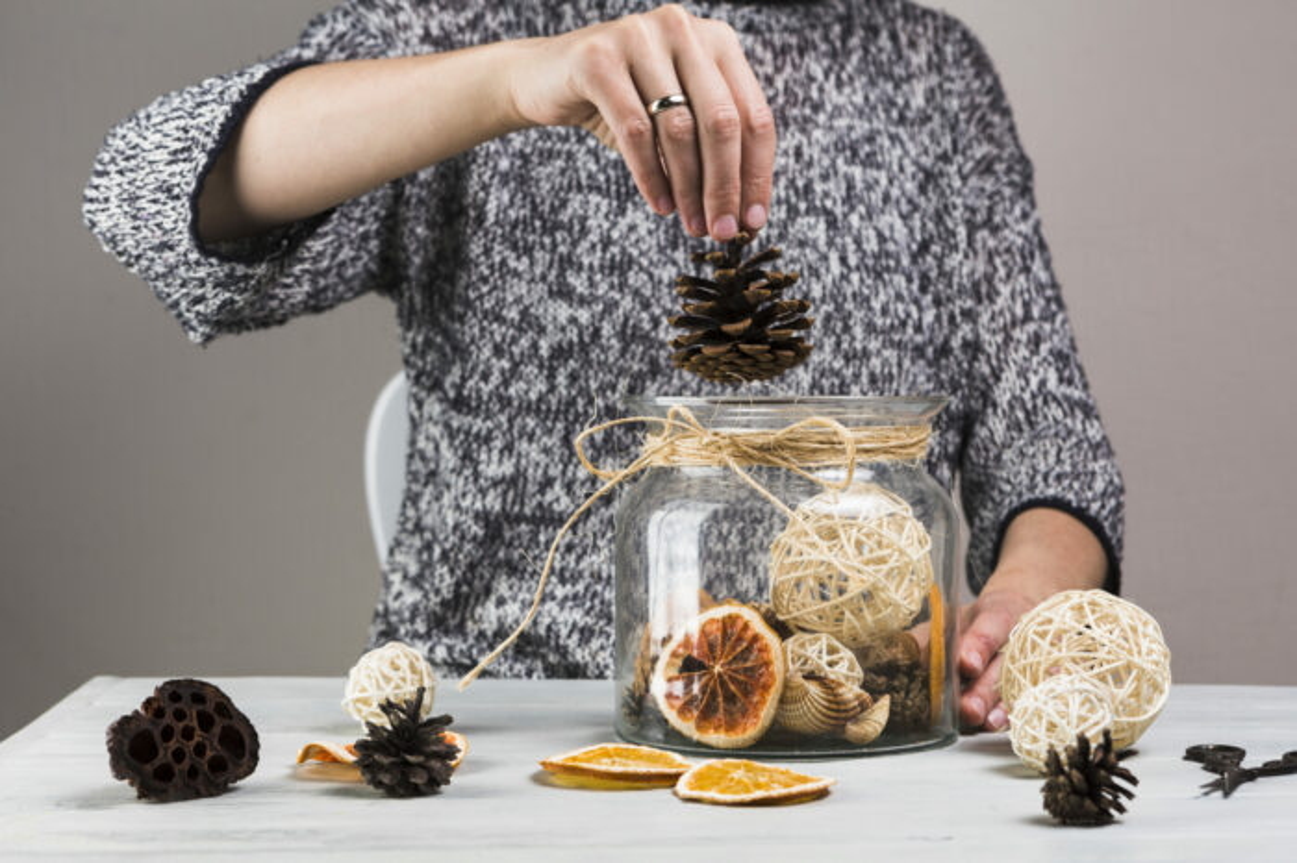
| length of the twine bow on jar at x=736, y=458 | 24.7 centimetres |
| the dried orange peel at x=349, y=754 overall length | 7.7 centimetres |
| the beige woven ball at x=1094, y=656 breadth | 7.6 centimetres |
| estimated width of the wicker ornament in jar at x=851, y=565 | 7.8 centimetres |
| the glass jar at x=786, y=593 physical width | 18.2 centimetres |
